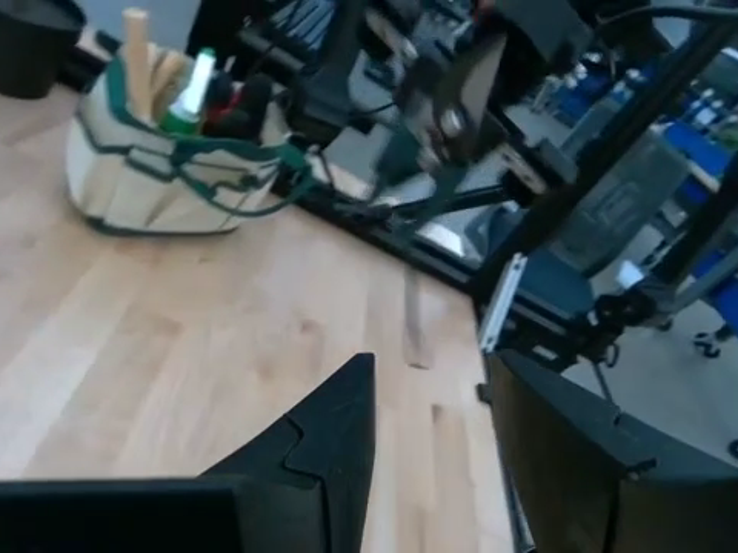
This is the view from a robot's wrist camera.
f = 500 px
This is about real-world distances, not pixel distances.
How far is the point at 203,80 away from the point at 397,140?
25.2 centimetres
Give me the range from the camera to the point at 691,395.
321.8 centimetres
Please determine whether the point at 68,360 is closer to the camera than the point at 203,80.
yes
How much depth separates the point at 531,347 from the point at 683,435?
194.0 centimetres
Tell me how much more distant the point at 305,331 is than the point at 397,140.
21.9 centimetres
